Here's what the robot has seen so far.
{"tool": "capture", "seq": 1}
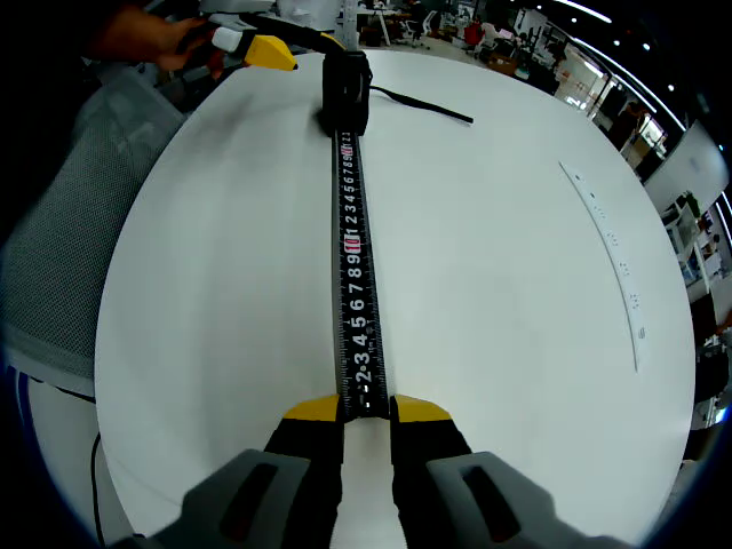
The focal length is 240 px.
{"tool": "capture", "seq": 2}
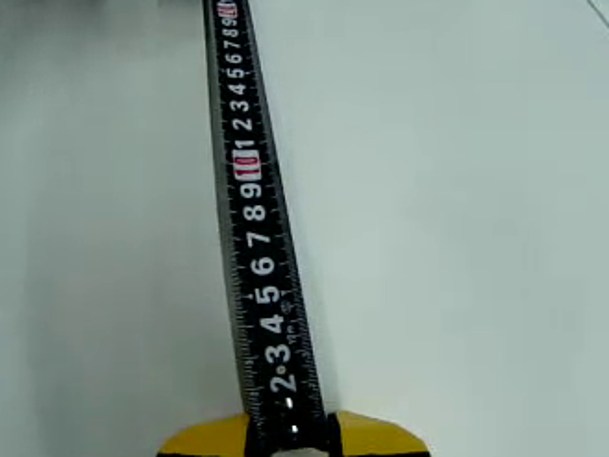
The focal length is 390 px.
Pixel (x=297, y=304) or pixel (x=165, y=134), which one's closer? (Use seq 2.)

Between pixel (x=297, y=304) and pixel (x=165, y=134), the nearer to the camera turns out to be pixel (x=297, y=304).

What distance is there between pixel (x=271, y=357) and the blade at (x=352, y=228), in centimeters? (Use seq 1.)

The straight-line distance between pixel (x=271, y=357) and the blade at (x=352, y=228) is 9.5 cm.

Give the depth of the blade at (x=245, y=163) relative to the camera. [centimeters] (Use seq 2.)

The distance between the lens and the blade at (x=245, y=163) is 13.6 cm.

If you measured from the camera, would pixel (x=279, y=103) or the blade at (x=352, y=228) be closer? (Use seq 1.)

Measured from the camera, the closer of pixel (x=279, y=103) and the blade at (x=352, y=228) is the blade at (x=352, y=228).

